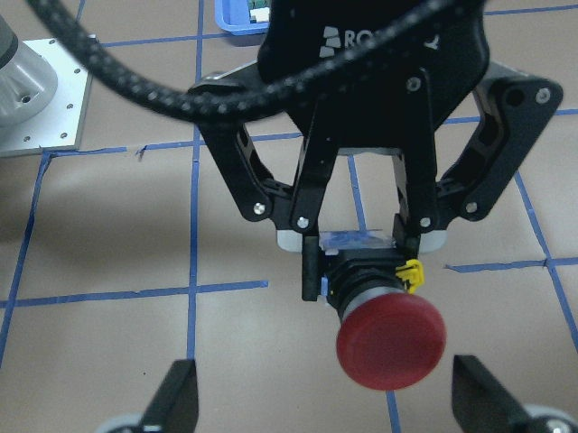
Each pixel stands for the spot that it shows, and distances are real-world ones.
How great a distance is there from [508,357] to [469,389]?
0.44 meters

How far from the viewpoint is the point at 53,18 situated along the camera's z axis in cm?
9.2

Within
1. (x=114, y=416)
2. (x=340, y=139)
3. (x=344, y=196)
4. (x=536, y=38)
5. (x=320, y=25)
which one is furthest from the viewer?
(x=536, y=38)

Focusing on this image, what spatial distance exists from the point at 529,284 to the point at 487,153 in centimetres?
45.7

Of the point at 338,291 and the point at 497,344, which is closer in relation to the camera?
the point at 338,291

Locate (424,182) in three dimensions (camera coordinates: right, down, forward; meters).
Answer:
(0.051, -0.012, 0.162)

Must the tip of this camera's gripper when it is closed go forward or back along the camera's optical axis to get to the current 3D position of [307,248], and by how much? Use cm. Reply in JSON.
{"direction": "forward", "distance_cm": 1.9}

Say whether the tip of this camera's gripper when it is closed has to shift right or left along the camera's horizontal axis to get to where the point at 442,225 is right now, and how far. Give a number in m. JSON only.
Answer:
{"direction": "right", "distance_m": 0.051}

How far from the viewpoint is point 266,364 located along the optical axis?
0.51 metres

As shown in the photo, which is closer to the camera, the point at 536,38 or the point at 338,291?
the point at 338,291

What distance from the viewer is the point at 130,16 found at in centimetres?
80.9

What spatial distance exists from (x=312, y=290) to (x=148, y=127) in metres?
0.58

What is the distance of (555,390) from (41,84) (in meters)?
0.86

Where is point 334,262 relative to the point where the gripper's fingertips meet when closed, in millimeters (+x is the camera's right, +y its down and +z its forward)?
(7, -39, 22)

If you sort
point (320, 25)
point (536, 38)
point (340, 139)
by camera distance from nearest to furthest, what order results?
point (320, 25) → point (340, 139) → point (536, 38)

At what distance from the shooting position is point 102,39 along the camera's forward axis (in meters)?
0.78

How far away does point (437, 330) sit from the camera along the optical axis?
0.14m

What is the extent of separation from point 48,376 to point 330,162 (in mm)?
527

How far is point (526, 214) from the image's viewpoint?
23.08 inches

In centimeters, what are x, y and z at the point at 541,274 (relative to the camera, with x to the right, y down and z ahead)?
(32.5, 8.0, 54.6)

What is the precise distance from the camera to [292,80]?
0.14 m

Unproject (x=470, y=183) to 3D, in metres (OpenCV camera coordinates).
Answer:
(0.072, -0.012, 0.170)

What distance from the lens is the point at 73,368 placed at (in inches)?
20.41

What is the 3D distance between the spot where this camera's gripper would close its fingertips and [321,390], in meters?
0.37

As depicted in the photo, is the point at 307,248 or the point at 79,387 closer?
the point at 307,248

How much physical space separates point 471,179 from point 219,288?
1.439ft

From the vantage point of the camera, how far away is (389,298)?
0.14 metres
